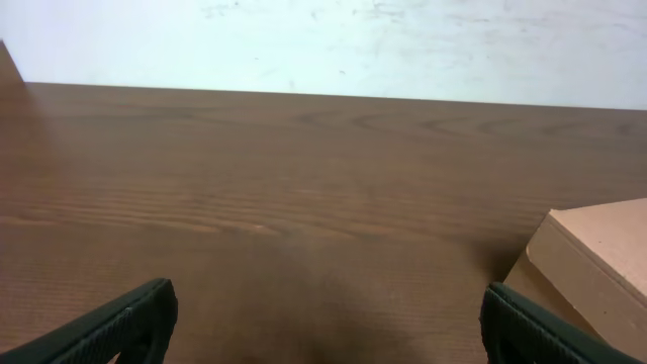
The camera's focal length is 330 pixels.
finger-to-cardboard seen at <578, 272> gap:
18.6 cm.
